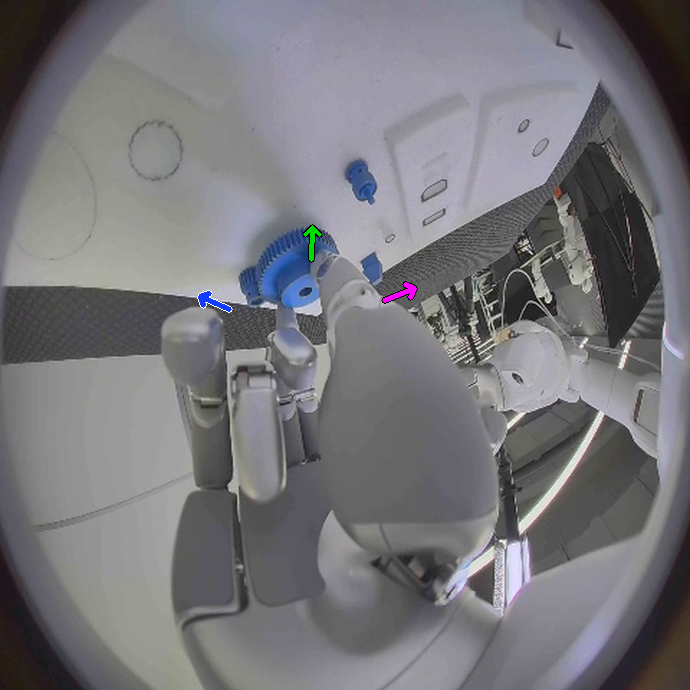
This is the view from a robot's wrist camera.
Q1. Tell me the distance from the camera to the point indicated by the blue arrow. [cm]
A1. 14.8 centimetres from the camera.

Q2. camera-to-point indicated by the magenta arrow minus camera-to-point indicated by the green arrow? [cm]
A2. By about 26.6 centimetres.

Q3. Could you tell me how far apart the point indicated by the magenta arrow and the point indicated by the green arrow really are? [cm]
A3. About 32.5 centimetres, straight-line.

